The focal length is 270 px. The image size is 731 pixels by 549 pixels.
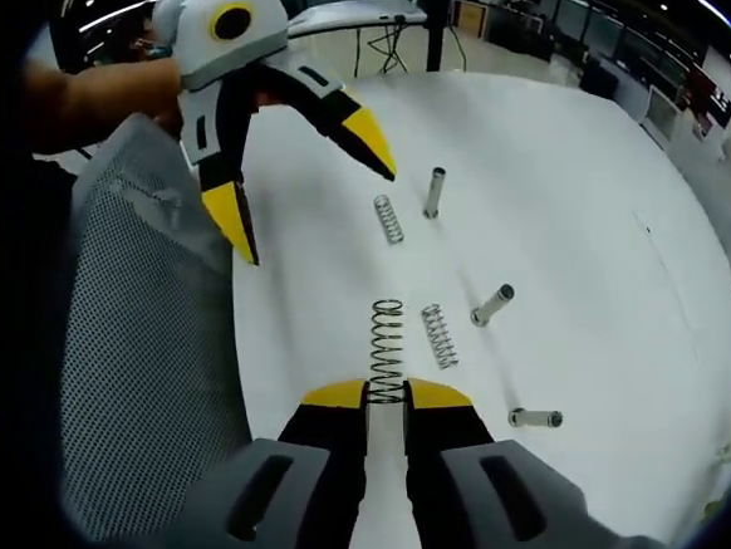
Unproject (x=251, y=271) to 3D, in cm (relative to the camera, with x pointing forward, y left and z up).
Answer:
(24.3, 11.1, 0.2)

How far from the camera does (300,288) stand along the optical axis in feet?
0.76

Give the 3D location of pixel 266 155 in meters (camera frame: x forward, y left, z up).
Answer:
(0.327, 0.139, 0.164)

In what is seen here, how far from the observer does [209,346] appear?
223 millimetres

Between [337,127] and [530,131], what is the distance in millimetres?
393

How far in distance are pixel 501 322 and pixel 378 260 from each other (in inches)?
4.87

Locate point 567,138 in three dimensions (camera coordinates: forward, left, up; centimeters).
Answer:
(34.3, -37.4, 25.2)

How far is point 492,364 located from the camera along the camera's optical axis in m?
0.19

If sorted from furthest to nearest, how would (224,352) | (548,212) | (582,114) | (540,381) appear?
(582,114)
(548,212)
(224,352)
(540,381)

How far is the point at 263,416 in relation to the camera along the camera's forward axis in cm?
18.2

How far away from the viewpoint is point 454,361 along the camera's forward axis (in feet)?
0.64

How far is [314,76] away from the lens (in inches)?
5.22

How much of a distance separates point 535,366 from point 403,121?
0.36 metres

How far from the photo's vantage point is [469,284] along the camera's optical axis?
0.739 ft

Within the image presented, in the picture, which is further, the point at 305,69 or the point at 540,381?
the point at 540,381

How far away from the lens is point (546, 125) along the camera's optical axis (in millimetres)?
360

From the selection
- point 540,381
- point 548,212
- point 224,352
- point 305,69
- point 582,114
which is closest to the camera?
point 305,69

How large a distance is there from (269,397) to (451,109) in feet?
1.54

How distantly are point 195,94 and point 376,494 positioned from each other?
0.31 meters

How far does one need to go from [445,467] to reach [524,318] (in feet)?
0.65

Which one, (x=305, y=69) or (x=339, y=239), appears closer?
(x=305, y=69)

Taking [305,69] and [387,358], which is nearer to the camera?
[305,69]

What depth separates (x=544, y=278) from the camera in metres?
0.22
